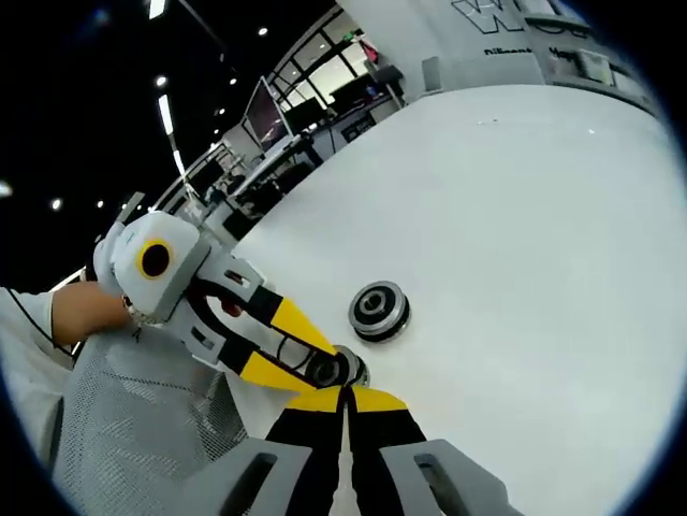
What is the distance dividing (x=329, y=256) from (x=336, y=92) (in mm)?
3569

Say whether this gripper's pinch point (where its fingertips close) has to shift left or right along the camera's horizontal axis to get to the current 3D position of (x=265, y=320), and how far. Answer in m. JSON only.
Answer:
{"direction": "left", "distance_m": 0.058}

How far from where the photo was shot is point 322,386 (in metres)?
0.131

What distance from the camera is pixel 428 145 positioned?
0.345m

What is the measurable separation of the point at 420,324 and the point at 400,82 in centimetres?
264.0

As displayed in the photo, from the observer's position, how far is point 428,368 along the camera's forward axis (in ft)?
0.404

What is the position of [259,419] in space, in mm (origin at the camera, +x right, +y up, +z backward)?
(-75, -126, -157)

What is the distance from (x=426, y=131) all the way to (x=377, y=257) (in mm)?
385

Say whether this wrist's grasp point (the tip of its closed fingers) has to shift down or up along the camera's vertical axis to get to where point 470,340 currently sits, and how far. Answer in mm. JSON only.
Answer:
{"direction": "up", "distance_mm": 21}

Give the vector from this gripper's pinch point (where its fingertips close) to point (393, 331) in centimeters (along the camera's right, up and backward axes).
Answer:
(2.7, 2.3, -2.0)

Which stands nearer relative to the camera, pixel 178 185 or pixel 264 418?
pixel 264 418

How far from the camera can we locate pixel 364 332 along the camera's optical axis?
0.149 m

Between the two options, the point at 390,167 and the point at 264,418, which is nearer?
the point at 264,418

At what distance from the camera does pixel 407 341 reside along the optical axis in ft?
0.472

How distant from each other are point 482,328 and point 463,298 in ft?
0.089

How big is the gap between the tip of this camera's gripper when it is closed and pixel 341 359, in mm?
16

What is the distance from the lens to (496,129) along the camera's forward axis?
0.273m

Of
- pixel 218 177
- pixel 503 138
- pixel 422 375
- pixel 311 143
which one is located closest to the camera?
pixel 422 375

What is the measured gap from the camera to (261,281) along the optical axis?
0.157m

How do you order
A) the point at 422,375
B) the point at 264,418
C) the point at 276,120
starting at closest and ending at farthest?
the point at 422,375 < the point at 264,418 < the point at 276,120

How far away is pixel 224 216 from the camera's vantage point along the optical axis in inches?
128.23

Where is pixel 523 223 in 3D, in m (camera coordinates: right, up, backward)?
(0.149, 0.043, -0.146)

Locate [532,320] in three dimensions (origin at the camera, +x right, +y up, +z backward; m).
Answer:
(0.112, -0.028, -0.101)

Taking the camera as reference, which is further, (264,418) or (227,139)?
(227,139)

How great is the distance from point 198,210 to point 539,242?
5530 mm

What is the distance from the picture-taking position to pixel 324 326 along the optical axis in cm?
19.4

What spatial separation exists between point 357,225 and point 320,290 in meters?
0.099
